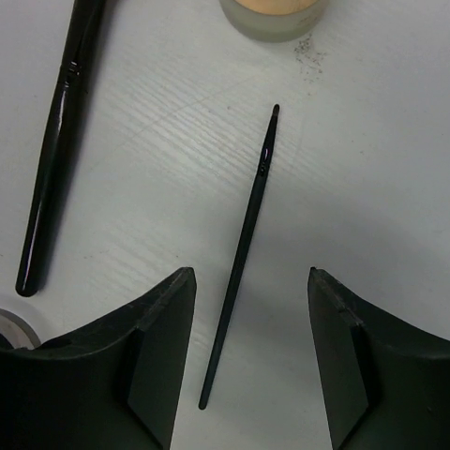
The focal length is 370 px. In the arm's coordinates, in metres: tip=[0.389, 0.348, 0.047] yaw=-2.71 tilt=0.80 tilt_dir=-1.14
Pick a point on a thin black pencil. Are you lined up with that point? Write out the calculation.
Thin black pencil: at (258, 187)
Where the gripper would land if lowered vertically: (251, 260)
Offset right in the picture ≈ 0.003 m
Offset up in the picture ≈ 0.036 m
Picture right, in the arm's axes = (cos(yaw), sin(yaw)) = (cos(-2.71), sin(-2.71)) = (-0.908, -0.418)
Picture up, in the arm's axes = (-sin(yaw), cos(yaw)) = (0.418, -0.908)
Move = offset right × picture right + offset up × picture up = 0.003 × (-0.908, -0.418) + 0.036 × (0.418, -0.908) = (0.012, -0.034) m
Goal = tip + move = (0.389, 0.348) + (0.012, -0.034) = (0.401, 0.314) m
Distance to move = √(0.012² + (-0.034)²) = 0.036 m
Lined up (within 0.02 m)? 0.036 ≥ 0.02, so no
